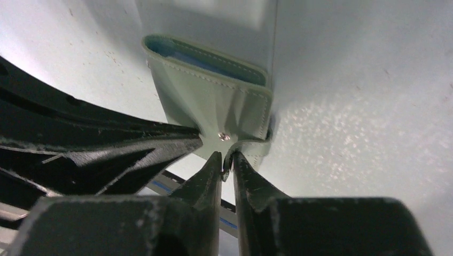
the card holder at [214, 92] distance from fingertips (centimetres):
4.5
